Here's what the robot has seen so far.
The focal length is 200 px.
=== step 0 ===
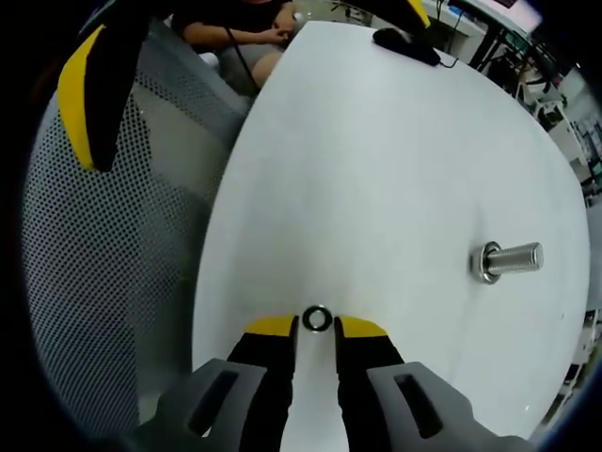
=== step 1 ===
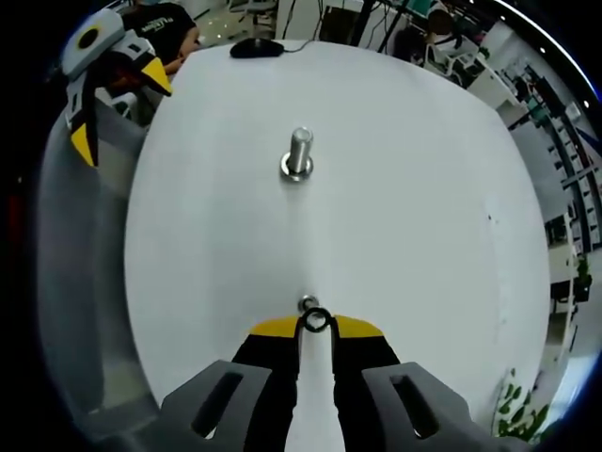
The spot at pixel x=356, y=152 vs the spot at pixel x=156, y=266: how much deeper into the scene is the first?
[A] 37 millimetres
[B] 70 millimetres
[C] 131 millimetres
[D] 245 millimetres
B

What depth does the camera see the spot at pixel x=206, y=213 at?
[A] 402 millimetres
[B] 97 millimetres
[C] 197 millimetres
C

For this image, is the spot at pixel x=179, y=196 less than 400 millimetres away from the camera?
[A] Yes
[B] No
A

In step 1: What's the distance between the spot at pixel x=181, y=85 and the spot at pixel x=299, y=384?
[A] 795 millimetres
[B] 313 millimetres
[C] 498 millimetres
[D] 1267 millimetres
C

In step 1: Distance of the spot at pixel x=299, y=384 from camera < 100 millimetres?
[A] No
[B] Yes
A

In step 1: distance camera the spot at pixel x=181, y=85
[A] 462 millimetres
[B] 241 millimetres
B

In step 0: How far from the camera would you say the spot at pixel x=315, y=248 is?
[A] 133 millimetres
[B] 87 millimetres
A

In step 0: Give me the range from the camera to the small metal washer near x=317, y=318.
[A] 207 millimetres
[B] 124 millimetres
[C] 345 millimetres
B

